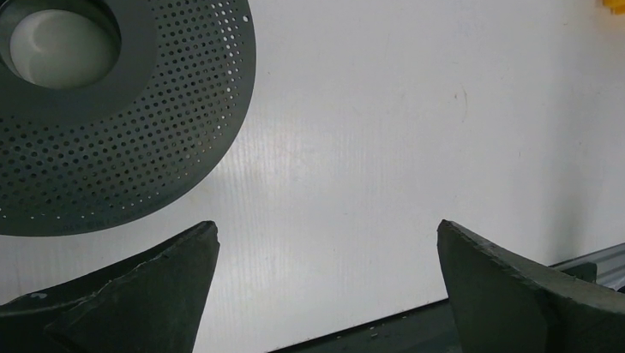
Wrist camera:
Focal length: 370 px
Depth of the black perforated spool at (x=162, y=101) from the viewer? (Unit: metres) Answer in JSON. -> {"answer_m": 0.21}
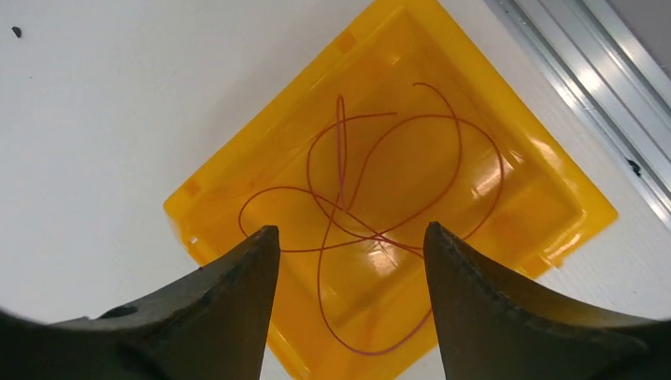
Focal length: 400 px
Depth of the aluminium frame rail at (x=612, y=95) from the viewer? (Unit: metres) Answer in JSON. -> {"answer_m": 0.20}
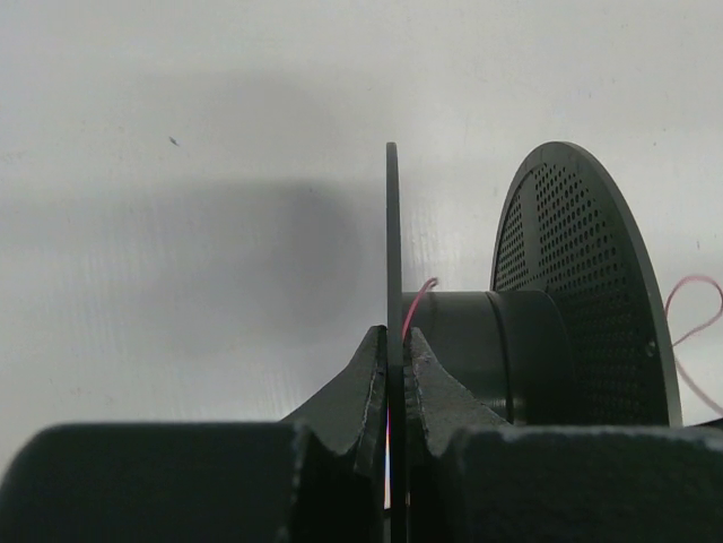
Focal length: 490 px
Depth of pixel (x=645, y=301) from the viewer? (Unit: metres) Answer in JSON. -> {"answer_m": 0.12}
